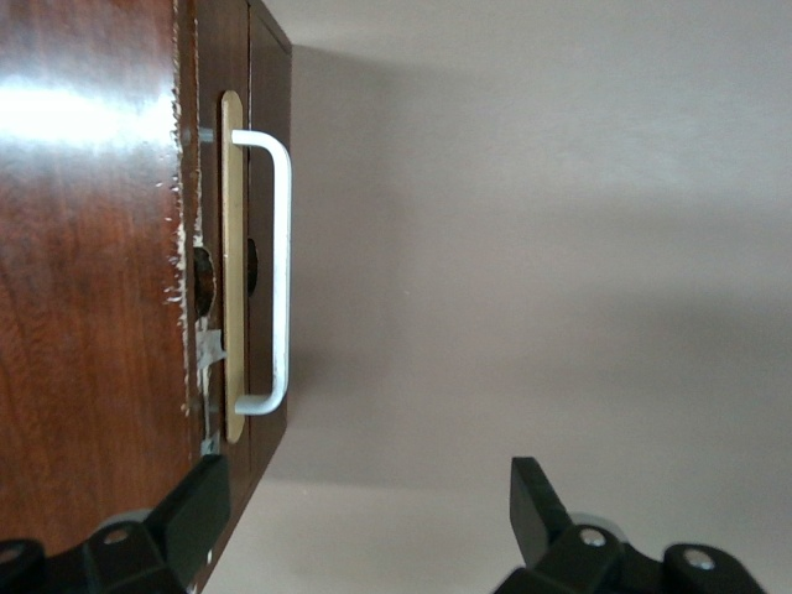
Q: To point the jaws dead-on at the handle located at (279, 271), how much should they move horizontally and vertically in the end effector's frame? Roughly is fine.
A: Left: 6 centimetres; up: 7 centimetres
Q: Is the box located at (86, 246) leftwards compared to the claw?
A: Yep
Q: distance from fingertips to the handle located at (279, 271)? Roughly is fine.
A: 15 centimetres
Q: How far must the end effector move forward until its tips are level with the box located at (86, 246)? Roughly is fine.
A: 6 centimetres
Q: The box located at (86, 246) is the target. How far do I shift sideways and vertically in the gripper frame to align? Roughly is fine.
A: Left: 13 centimetres; up: 8 centimetres
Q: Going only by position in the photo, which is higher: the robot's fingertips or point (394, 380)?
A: Point (394, 380)
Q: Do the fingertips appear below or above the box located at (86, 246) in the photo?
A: Below
